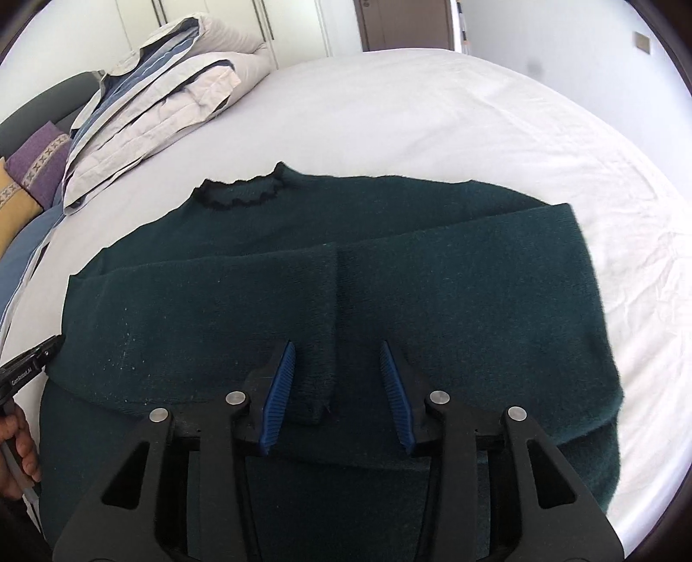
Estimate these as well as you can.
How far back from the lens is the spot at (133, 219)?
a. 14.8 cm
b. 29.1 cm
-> b. 29.1 cm
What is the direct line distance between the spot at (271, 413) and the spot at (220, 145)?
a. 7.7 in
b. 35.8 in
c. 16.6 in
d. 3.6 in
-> c. 16.6 in
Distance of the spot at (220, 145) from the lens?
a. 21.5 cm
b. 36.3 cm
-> b. 36.3 cm
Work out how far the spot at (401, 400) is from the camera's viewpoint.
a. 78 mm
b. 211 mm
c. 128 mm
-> a. 78 mm
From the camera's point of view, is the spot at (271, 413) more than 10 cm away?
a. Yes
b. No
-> b. No
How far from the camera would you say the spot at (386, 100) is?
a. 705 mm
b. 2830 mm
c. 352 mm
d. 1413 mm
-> c. 352 mm
